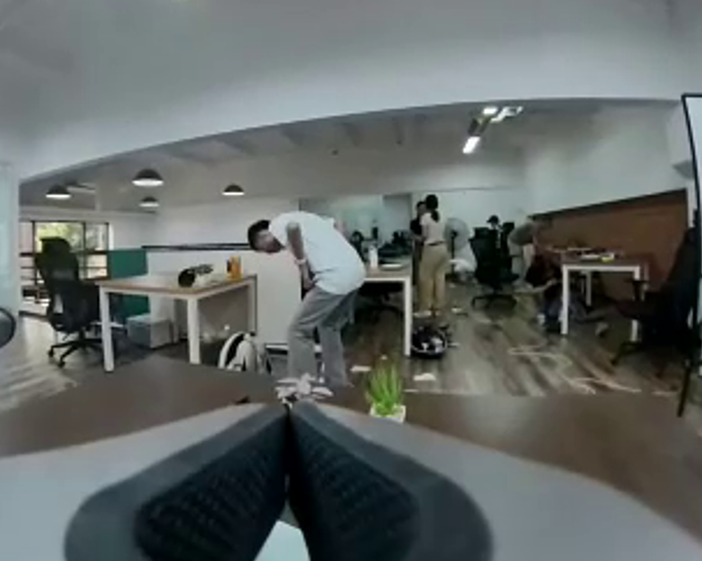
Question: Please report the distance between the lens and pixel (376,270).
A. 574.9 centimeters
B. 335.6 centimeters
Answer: B.

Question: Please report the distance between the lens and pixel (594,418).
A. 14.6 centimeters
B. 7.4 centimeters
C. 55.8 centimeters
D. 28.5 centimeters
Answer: C.

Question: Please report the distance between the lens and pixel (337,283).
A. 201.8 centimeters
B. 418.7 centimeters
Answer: A.

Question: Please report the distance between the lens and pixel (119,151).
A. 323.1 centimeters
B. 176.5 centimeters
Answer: A.

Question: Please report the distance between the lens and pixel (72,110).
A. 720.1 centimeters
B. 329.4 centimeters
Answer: B.

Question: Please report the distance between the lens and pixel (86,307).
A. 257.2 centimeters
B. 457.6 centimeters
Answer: A.

